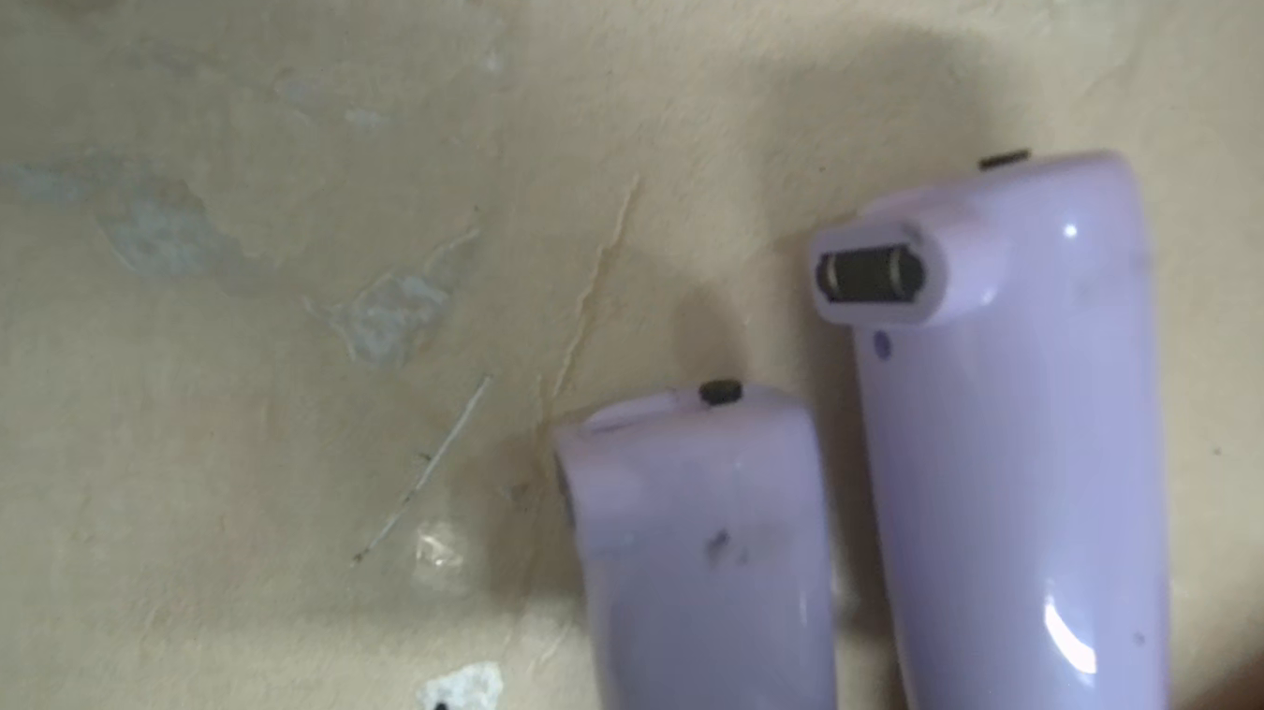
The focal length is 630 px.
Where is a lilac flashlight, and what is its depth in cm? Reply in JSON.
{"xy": [704, 557], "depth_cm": 7.7}
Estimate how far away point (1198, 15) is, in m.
0.095
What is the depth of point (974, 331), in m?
0.074
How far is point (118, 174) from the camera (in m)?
0.095
